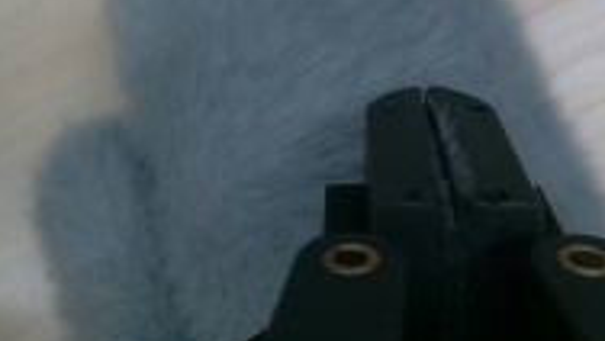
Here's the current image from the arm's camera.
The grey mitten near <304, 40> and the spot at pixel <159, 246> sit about 0.051 m from each other.
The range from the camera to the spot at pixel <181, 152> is 0.142 m.
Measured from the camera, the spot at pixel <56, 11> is 0.170 m away.
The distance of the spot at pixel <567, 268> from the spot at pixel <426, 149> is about 0.028 m.
